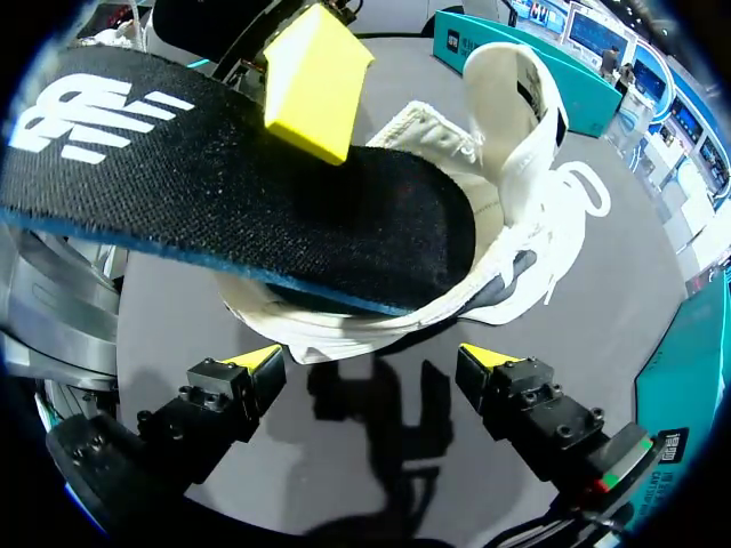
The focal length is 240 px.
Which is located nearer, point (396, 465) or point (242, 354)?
point (396, 465)

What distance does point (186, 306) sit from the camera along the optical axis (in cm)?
18.5

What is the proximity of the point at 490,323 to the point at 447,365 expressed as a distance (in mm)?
49

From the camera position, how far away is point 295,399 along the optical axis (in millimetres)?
153

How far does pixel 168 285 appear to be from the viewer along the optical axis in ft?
0.639

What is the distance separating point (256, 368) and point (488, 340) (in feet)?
0.530

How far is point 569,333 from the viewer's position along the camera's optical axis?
6.29 inches

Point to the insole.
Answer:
[230,194]

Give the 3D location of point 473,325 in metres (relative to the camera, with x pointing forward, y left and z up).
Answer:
(0.172, -0.080, -0.049)

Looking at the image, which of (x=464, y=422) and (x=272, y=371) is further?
(x=464, y=422)

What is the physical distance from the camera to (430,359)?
0.164 meters

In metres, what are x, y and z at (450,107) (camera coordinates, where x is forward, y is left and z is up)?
(0.305, -0.123, 0.240)

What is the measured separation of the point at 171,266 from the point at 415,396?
0.276 meters

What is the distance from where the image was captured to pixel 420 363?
163mm

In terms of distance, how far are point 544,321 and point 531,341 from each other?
0.024 metres

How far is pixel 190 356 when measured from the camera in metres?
0.164

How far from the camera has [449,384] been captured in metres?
0.154

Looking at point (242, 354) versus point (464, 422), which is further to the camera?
point (242, 354)
